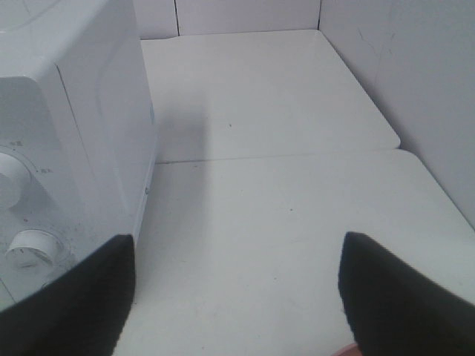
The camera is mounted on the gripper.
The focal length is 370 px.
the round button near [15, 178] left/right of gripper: left
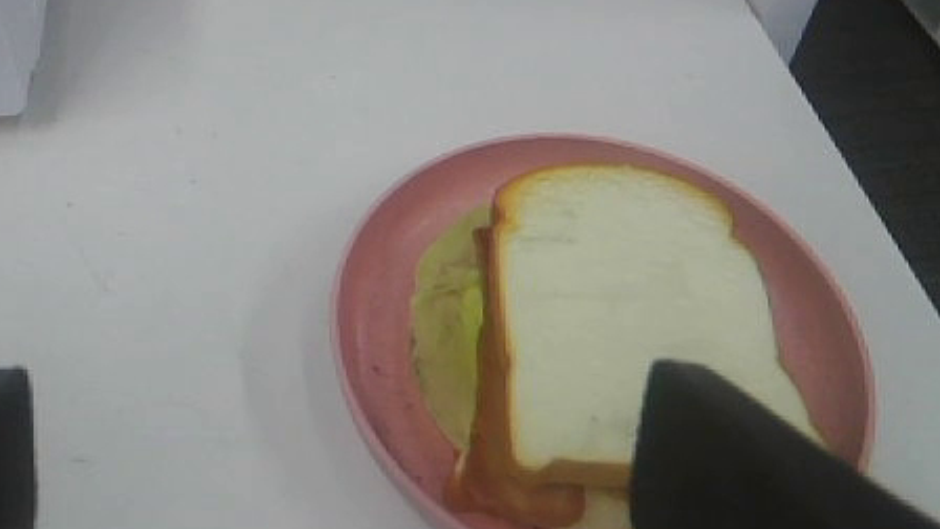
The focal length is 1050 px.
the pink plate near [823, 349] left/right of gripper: right
